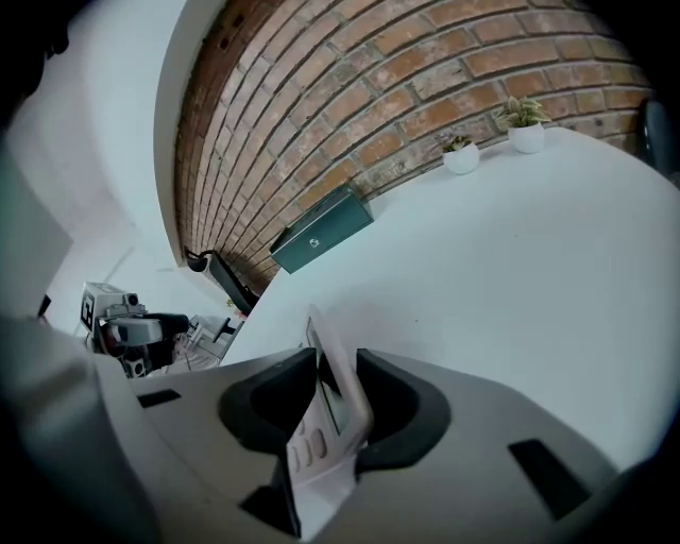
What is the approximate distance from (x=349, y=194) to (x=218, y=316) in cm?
204.4

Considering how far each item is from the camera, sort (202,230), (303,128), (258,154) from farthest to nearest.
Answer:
1. (202,230)
2. (258,154)
3. (303,128)

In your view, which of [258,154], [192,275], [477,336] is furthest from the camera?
[192,275]

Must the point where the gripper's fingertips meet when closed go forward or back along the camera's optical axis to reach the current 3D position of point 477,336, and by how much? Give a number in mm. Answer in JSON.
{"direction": "back", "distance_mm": 23}

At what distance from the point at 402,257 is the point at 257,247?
0.798 meters

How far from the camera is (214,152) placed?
0.432 metres

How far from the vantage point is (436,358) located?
0.307 ft

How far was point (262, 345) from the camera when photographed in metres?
0.260

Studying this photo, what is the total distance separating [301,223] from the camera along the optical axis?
1.264 feet

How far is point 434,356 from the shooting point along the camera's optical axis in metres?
0.095

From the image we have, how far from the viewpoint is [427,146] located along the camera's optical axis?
0.268 metres

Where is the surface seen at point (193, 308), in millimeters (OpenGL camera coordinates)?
(-1714, -474, -1507)

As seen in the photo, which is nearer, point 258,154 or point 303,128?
point 303,128

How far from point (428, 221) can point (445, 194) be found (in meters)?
0.066

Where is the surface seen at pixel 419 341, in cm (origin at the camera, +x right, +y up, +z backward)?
(6.3, -5.6, -11.0)

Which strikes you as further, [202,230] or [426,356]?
[202,230]

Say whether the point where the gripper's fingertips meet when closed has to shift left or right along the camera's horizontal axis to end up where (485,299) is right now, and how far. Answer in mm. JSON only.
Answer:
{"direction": "right", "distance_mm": 117}

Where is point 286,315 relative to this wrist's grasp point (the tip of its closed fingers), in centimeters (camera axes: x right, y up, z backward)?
(-8.7, -3.1, -17.3)

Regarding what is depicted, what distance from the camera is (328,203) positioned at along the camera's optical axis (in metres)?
0.347

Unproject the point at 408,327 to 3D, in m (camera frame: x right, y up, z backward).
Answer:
(0.059, -0.049, -0.124)

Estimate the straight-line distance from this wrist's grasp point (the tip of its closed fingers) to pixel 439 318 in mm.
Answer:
88

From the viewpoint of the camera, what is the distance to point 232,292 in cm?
101.1

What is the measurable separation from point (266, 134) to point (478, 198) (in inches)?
20.37

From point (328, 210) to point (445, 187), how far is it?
0.209 m

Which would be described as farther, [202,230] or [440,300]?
[202,230]

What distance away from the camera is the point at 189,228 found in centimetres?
98.4

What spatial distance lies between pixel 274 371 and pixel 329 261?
9.87 inches
